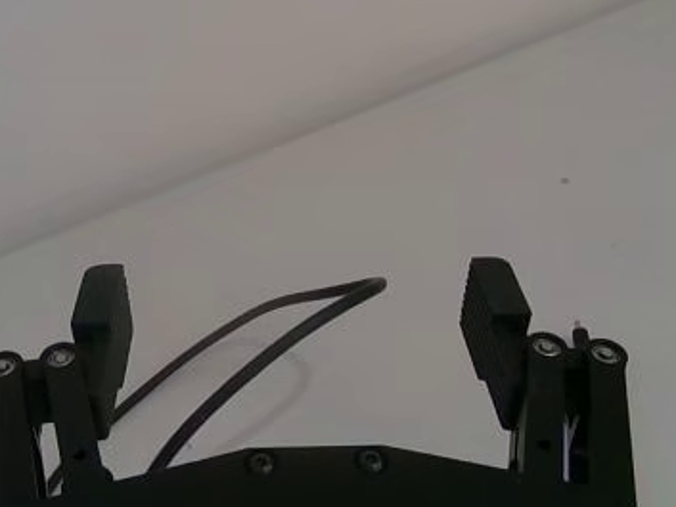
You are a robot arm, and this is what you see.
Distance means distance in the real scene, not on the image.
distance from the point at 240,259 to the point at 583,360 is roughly 32.2 centimetres
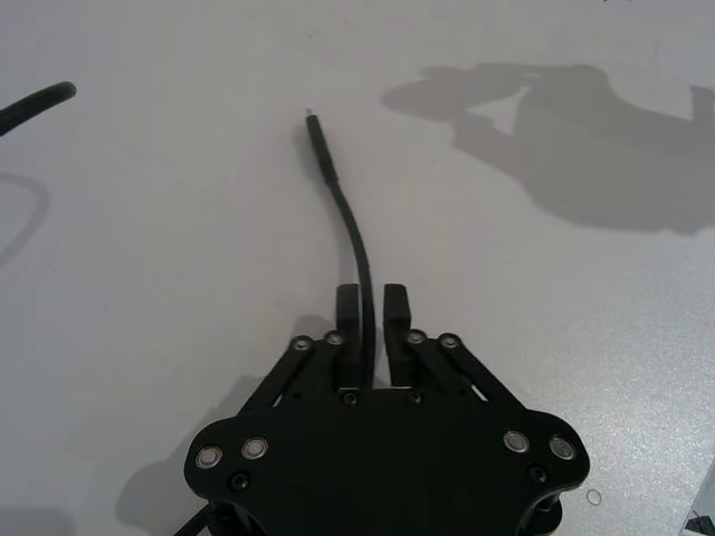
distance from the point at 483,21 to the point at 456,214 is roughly 14.9 centimetres
